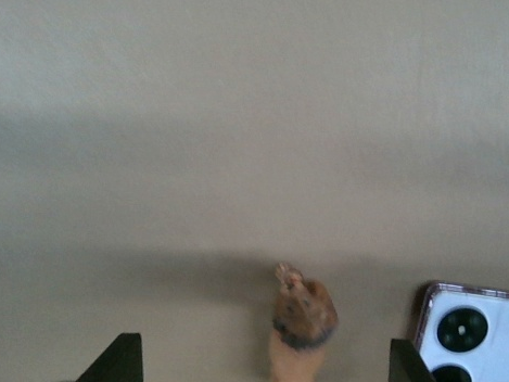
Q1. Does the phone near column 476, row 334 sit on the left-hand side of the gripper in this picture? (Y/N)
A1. N

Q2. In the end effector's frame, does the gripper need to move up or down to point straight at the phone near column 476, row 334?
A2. It's down in the gripper's frame.

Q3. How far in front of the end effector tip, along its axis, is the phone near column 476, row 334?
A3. Close to 9.5 cm.

